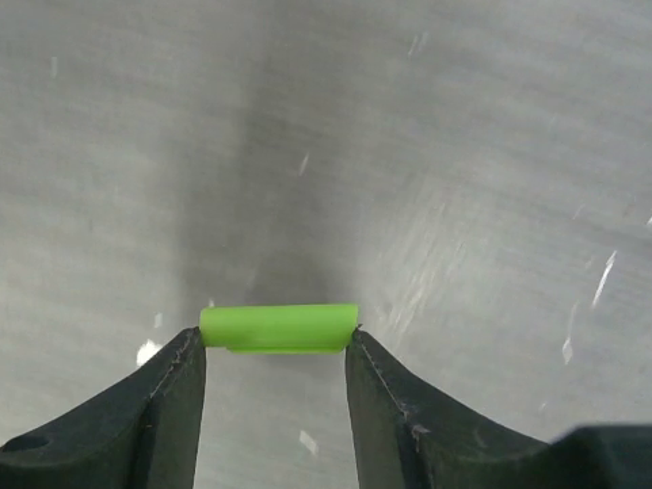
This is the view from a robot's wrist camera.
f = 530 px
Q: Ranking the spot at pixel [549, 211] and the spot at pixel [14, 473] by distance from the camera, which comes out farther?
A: The spot at pixel [549, 211]
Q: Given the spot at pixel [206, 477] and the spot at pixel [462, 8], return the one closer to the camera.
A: The spot at pixel [462, 8]
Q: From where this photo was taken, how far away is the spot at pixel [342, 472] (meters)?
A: 0.191 meters
